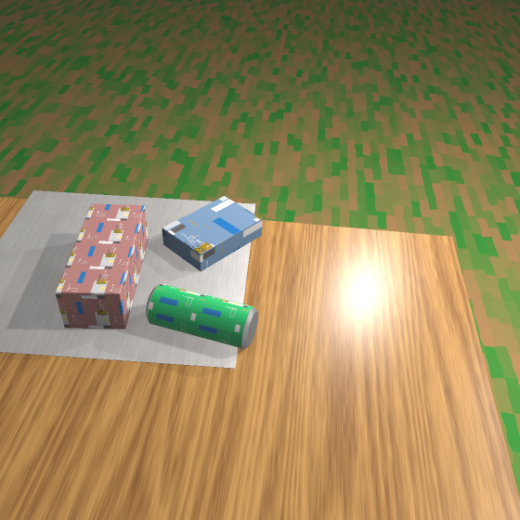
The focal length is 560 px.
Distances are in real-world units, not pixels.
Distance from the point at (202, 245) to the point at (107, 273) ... 152 mm
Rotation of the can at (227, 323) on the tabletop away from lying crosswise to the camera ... 18°
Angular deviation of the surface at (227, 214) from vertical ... 90°
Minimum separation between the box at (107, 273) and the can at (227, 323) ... 28 mm
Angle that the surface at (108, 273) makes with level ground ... 0°
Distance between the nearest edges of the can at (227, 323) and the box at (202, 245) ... 78 mm
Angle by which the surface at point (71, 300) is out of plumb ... 0°
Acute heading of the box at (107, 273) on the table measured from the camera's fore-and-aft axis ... 1°
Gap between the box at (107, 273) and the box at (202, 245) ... 25 mm
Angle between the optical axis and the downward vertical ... 50°
